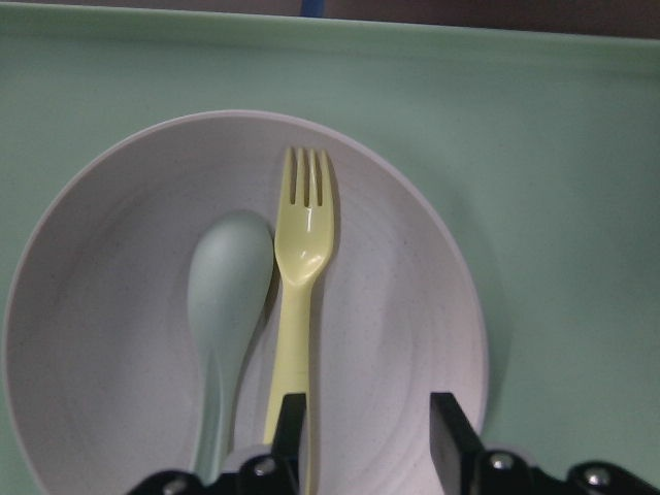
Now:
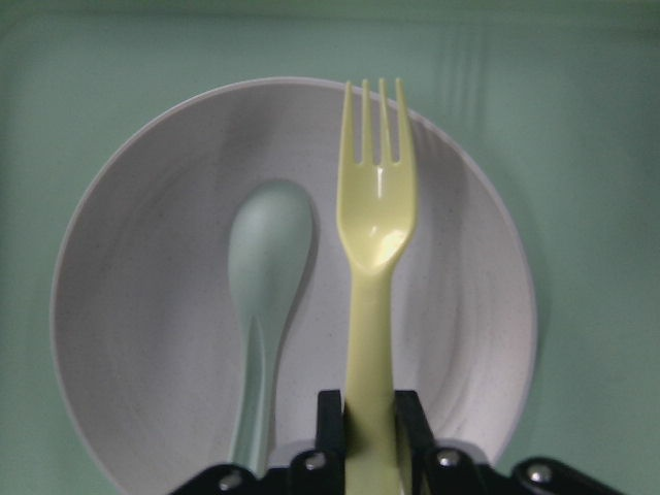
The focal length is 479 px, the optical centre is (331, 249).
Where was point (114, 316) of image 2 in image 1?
[70, 346]
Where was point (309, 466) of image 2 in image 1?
on the gripper
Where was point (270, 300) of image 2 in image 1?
[228, 333]
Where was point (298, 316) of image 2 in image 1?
[257, 348]
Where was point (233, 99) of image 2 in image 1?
[190, 131]
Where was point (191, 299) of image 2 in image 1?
[149, 329]
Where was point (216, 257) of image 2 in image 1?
[175, 287]
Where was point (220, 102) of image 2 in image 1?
[177, 134]
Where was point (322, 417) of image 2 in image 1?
on the gripper
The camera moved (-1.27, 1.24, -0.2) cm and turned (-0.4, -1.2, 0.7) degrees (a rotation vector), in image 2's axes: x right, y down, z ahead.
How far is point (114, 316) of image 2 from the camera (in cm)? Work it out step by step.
Same point in image 1: (70, 346)
Lens distortion: small
Without the rotation = (70, 346) rotated by (0.4, 1.2, -0.7) degrees = (84, 345)
Disparity in x = 84 - 114 = -30 px
Pixels from centre = 84 - 331 = -247 px
Depth = (focal length * move right - pixels from centre * move ahead) / disparity = (479 * (-1.27) - (-247) * (-0.2)) / (-30) = (-608.33 - 49.4) / (-30) = -657.73 / (-30) = 21.9 cm
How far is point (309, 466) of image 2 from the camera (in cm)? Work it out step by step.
Same point in image 1: it moves with the camera, so can't triangulate
Depth by eye ≈ 11.1 cm
